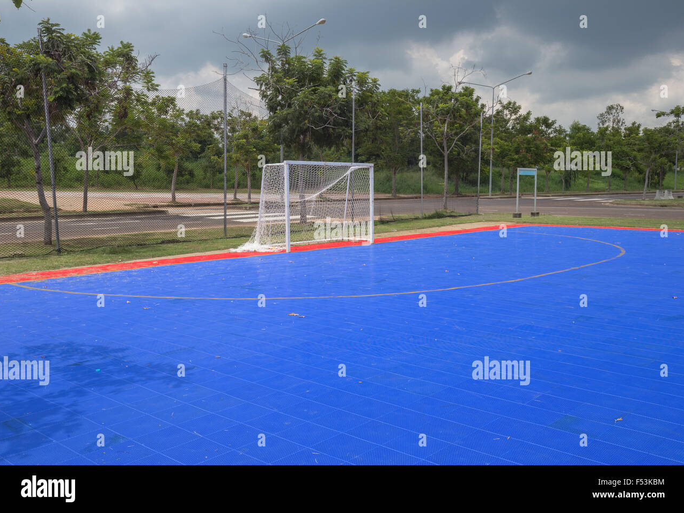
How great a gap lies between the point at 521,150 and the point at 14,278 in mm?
48659

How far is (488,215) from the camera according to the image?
27.9 meters

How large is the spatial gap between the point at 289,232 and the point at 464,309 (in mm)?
8067

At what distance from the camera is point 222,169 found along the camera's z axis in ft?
123

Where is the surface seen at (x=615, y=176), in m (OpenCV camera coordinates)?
(36.17, -10.53, 76.64)

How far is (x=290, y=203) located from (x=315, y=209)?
1.48 m

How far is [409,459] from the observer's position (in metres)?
3.95

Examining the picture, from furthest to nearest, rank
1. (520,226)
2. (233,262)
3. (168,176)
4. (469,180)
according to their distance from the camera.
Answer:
1. (469,180)
2. (168,176)
3. (520,226)
4. (233,262)

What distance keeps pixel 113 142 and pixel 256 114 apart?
4932 millimetres

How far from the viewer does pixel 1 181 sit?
910 inches

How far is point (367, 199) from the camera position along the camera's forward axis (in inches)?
746

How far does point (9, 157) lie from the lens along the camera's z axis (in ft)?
66.0

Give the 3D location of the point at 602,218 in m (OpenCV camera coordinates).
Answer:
(12.07, -1.77, 26.83)

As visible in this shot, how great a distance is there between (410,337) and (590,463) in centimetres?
341

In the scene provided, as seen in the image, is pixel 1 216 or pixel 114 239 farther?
pixel 1 216

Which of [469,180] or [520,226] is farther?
[469,180]

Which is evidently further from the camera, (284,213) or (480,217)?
(480,217)

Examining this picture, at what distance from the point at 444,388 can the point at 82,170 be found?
24212mm

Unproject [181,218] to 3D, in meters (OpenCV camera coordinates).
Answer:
(-6.85, -1.64, 24.78)

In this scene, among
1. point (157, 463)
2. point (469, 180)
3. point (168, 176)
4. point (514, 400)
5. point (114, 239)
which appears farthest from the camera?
point (469, 180)

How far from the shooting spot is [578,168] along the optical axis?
62932 mm

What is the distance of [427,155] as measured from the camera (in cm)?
5071
